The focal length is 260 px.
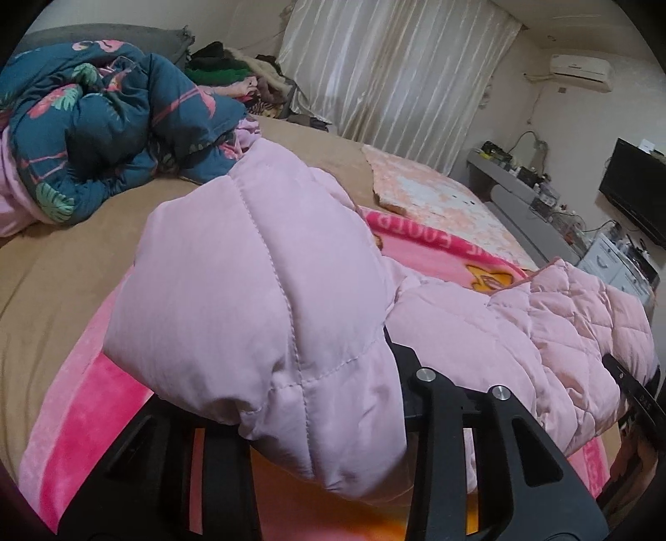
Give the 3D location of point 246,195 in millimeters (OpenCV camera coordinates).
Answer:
(-23, -19, 65)

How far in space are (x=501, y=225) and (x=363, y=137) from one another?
5.703ft

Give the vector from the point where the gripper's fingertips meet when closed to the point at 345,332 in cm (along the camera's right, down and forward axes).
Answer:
(0.4, -1.7, -6.5)

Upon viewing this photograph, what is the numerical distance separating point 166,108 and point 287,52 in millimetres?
2169

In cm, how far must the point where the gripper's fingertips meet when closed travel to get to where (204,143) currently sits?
59.8

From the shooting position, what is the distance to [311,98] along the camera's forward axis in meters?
2.17

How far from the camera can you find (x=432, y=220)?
0.76 metres

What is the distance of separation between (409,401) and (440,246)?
578 mm

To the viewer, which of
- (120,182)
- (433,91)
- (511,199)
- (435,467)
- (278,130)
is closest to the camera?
(435,467)

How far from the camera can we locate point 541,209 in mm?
1640

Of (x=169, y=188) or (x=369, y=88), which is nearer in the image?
(x=169, y=188)

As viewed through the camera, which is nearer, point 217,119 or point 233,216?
point 233,216

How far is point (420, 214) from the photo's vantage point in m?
0.76

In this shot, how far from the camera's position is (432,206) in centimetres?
88.5

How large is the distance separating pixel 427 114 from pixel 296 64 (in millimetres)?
1414

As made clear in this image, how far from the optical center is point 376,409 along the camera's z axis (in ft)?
0.21

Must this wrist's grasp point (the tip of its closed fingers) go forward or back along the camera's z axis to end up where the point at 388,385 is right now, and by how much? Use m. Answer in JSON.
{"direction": "back", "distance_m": 0.062}

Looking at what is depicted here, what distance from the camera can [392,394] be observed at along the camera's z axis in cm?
6.7

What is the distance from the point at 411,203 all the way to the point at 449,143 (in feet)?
6.91

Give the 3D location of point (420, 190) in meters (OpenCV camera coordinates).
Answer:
(0.371, -0.313, 1.006)

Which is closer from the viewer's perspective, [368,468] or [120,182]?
[368,468]

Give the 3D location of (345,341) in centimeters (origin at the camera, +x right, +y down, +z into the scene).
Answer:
(0.3, 2.0, 6.5)

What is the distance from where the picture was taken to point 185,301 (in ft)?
0.17

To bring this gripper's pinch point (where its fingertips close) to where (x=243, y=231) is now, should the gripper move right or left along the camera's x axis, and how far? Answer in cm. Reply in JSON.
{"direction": "left", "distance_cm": 2.1}

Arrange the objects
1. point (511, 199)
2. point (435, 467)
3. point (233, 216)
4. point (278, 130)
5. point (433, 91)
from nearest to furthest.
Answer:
point (435, 467), point (233, 216), point (278, 130), point (511, 199), point (433, 91)

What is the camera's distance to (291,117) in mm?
2045

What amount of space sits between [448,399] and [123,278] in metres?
0.42
